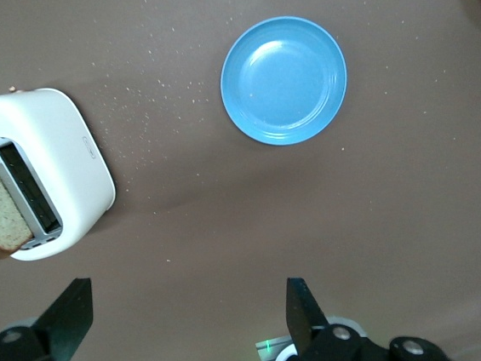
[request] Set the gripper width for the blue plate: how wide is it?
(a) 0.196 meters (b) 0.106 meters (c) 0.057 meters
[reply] (a) 0.196 meters
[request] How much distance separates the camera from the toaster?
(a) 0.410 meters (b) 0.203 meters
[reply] (a) 0.410 meters
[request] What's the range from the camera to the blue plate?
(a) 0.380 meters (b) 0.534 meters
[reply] (b) 0.534 meters
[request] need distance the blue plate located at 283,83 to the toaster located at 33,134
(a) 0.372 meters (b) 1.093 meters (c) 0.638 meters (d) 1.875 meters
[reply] (a) 0.372 meters
